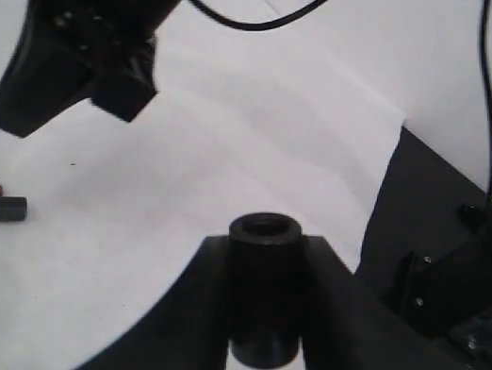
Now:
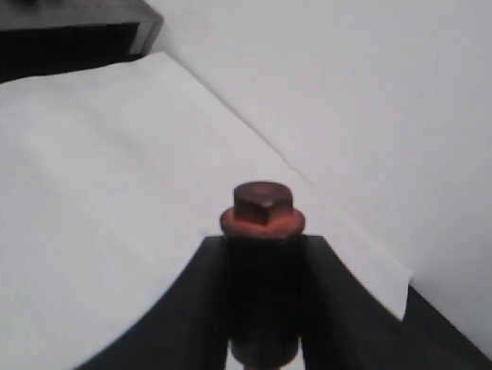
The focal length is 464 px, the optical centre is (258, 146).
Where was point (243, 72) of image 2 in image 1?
out of view
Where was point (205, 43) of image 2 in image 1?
out of view
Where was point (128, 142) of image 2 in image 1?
out of view
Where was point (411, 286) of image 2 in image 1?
[404, 127]
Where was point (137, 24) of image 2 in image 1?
out of view
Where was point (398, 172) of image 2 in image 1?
[393, 6]
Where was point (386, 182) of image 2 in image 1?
[382, 20]
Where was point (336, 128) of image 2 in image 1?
out of view
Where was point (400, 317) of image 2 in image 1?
[394, 147]
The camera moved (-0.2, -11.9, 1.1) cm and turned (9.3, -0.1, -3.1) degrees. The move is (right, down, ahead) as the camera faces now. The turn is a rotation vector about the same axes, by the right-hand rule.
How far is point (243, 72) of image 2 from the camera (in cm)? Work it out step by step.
Match in image 1: out of view, so can't triangulate
Estimated depth ≈ 76.9 cm
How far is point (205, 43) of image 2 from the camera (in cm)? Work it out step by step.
Match in image 1: out of view, so can't triangulate
Estimated depth ≈ 78.5 cm
